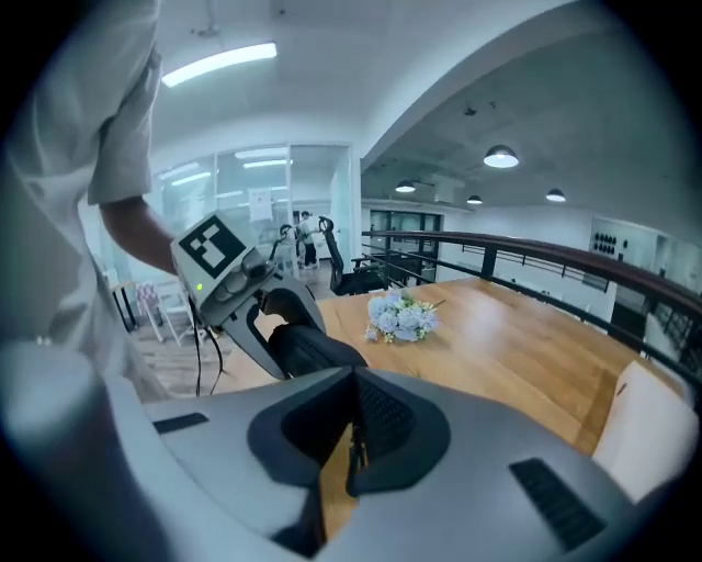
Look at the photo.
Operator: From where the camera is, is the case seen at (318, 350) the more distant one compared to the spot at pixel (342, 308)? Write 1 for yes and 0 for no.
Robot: 0
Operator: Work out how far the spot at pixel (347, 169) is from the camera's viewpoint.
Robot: Approximately 225.0 cm.
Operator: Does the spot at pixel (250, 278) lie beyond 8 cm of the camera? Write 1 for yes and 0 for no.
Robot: 1
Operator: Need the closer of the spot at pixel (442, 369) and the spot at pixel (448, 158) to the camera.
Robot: The spot at pixel (442, 369).
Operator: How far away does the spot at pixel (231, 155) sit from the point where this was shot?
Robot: Approximately 174.9 cm.
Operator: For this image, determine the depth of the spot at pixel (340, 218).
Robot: Approximately 284.1 cm.
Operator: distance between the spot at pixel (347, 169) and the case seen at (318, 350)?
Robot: Approximately 279.1 cm.
